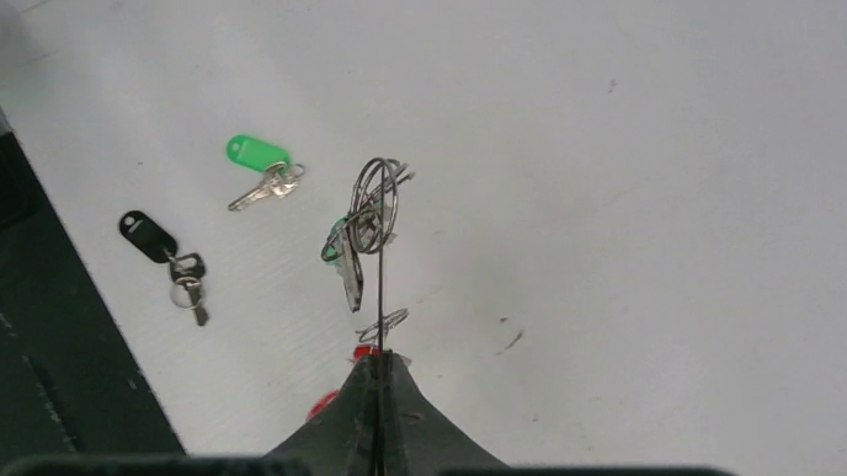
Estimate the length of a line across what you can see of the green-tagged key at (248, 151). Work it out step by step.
True span ≈ 4.0 cm
Edges: (227, 144), (278, 162)
Span in the image = √((278 - 227)² + (162 - 144)²) = 54 px
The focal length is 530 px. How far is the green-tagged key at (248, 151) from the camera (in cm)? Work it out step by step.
Depth = focal length · true span / span in the image = 530 · 4.0 / 54 = 39.3 cm
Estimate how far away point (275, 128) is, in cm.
39.4
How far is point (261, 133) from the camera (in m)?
0.393
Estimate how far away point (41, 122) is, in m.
0.388
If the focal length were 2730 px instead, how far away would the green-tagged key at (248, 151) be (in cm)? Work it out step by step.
Depth = focal length · true span / span in the image = 2730 · 4.0 / 54 = 202.2 cm
